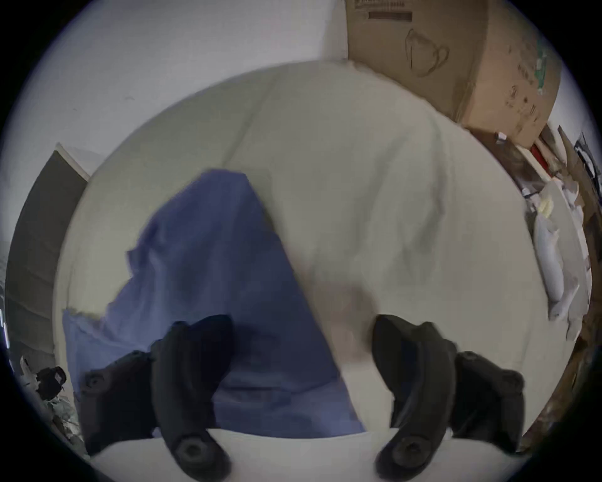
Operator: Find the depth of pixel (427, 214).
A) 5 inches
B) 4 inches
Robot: A)
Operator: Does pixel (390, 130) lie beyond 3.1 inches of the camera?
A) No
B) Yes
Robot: B)
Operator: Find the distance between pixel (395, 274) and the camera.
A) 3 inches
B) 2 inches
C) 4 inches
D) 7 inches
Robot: C)
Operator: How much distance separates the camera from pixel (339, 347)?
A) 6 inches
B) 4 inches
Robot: B)
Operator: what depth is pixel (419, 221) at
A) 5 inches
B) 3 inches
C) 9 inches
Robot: A)
